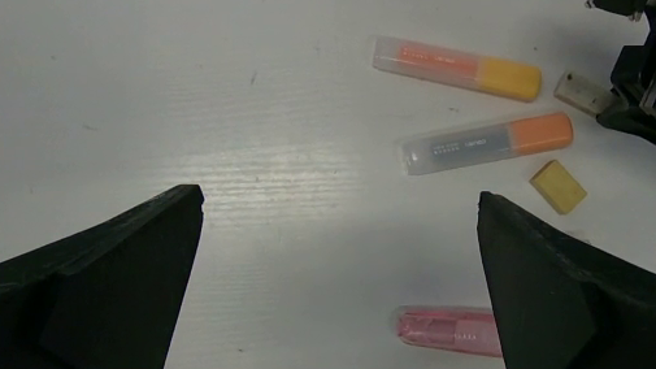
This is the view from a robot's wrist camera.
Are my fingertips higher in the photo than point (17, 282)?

Yes.

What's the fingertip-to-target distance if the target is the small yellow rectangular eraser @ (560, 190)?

0.245 m.

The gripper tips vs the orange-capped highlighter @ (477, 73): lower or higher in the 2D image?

Lower.

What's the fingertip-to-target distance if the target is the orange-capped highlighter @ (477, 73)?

0.230 m.

